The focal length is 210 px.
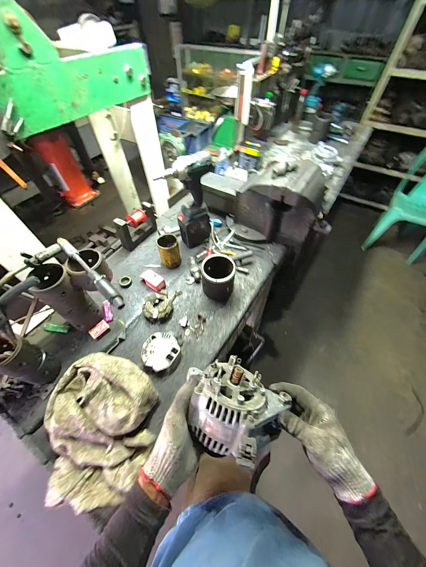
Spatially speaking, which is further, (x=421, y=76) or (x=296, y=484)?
(x=421, y=76)

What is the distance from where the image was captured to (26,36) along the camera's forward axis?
493 millimetres

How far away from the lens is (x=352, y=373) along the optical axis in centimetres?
147.9

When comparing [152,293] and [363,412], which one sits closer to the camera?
[152,293]

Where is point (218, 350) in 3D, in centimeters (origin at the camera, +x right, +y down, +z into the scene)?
(1.8, 20.8, 65.1)

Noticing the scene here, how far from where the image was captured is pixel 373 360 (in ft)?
5.006

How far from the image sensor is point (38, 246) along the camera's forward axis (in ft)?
2.392

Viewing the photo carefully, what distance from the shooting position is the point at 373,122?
1.907 m

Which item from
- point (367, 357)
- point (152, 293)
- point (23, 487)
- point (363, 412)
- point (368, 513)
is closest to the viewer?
point (368, 513)

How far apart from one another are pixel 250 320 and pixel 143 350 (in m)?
0.651

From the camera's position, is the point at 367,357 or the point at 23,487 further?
the point at 367,357

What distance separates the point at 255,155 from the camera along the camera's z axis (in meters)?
1.166

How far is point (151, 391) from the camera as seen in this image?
0.533 m

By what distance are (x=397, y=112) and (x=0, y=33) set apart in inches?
107.00

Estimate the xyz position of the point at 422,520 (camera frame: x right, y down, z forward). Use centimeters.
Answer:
(107.3, 121.3, 107.1)

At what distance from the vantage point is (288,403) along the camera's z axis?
354 mm

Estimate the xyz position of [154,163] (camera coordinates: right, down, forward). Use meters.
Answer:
(-0.282, -0.574, 1.003)

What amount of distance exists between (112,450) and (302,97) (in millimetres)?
2131

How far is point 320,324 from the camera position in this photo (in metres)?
1.669

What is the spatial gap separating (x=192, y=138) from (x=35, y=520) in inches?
92.39

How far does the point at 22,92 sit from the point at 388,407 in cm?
219.9

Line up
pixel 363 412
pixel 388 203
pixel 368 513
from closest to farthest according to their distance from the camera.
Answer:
1. pixel 368 513
2. pixel 363 412
3. pixel 388 203

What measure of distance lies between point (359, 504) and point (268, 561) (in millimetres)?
139
